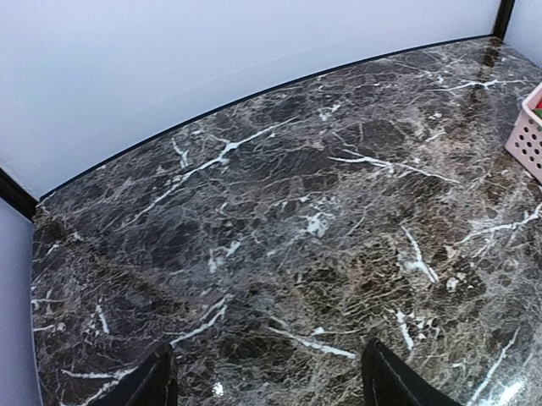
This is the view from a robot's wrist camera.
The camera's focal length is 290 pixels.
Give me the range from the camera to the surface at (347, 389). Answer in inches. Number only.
8.4
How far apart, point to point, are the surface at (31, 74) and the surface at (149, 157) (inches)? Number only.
8.8
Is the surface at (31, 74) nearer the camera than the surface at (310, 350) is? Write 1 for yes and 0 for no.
0
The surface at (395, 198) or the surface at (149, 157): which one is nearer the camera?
surface at (395, 198)
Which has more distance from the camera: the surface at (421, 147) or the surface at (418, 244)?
surface at (421, 147)
